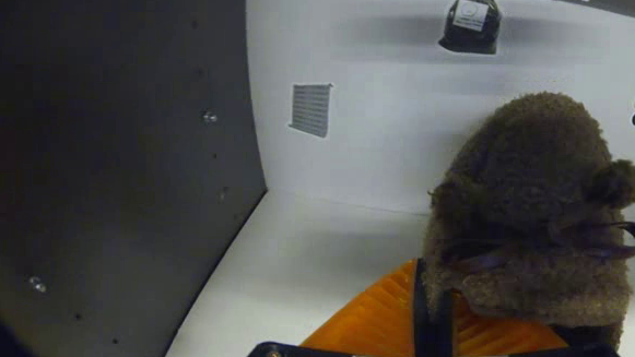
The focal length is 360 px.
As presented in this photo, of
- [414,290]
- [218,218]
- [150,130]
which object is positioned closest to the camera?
[414,290]

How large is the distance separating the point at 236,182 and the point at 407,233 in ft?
0.436

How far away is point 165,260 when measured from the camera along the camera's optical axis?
0.189m

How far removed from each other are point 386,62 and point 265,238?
16.8 centimetres

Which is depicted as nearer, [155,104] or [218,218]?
[155,104]

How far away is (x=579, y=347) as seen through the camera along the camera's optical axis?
0.198 feet

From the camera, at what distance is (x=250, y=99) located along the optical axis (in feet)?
0.804

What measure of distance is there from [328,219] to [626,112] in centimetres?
23.8

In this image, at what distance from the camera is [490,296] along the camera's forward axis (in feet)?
0.324

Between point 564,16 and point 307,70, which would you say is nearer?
point 564,16

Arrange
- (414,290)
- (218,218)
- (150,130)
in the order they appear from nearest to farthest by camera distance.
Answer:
(414,290) → (150,130) → (218,218)

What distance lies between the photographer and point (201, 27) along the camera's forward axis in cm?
17.2

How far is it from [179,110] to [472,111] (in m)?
0.175

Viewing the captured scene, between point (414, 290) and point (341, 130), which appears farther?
point (341, 130)

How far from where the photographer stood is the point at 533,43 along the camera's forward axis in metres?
0.154

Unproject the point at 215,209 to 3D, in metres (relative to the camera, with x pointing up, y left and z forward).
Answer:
(-0.026, 0.071, 0.235)

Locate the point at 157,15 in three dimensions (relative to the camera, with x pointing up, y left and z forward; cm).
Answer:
(7.8, 8.4, 14.0)

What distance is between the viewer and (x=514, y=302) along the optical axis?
94mm

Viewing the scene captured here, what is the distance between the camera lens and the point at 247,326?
7.95 inches

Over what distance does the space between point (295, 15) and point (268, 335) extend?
219 millimetres

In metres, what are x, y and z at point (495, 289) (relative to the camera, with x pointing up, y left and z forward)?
(-0.044, -0.054, 0.099)

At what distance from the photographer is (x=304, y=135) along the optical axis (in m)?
0.253

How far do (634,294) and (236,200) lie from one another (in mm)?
305
